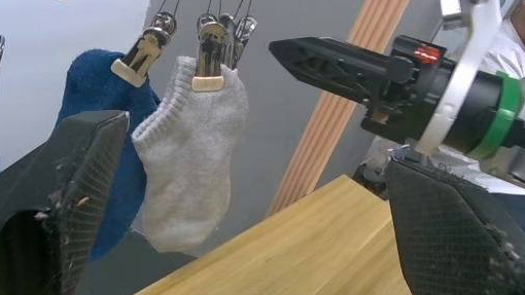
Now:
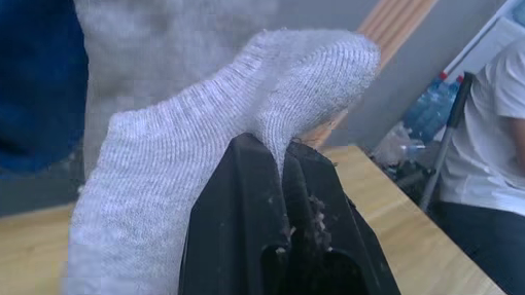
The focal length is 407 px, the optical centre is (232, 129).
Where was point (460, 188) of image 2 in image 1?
hidden
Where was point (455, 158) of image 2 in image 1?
[438, 152]
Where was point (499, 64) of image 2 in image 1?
hidden
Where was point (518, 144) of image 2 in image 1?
hidden
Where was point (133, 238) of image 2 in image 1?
out of view
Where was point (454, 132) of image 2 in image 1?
hidden
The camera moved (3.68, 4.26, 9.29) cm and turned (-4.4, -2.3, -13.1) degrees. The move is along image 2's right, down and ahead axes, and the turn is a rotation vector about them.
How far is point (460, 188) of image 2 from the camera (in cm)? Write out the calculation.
In image 1: hidden, so can't triangulate
Estimated depth ≈ 102.2 cm
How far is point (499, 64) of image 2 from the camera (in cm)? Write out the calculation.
In image 1: hidden, so can't triangulate
Estimated depth ≈ 95.8 cm
